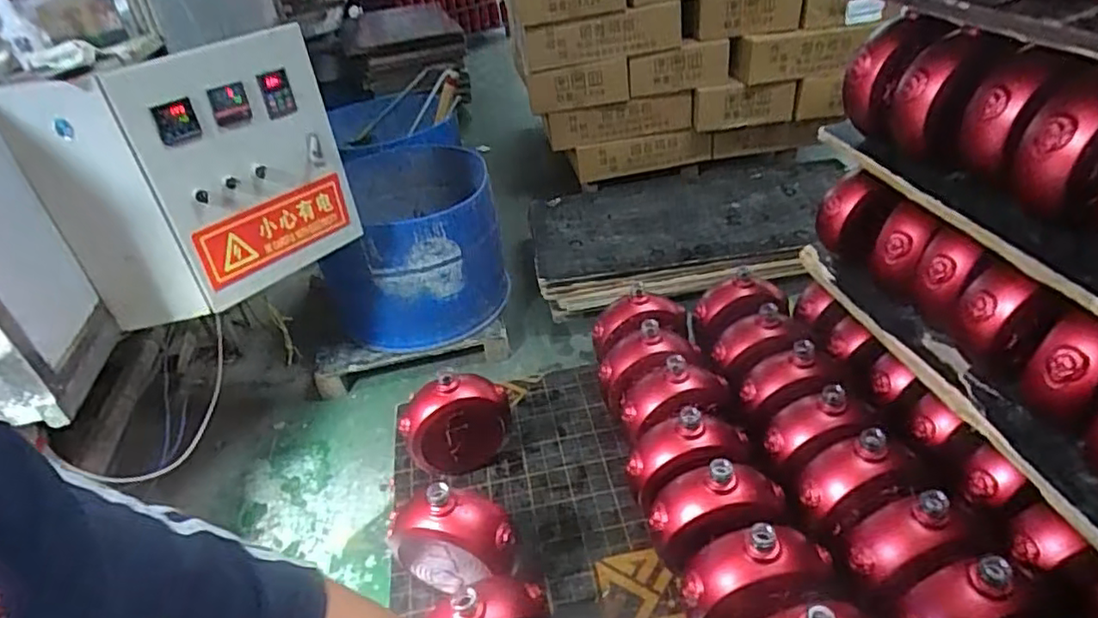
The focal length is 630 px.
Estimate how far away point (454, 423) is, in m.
0.800
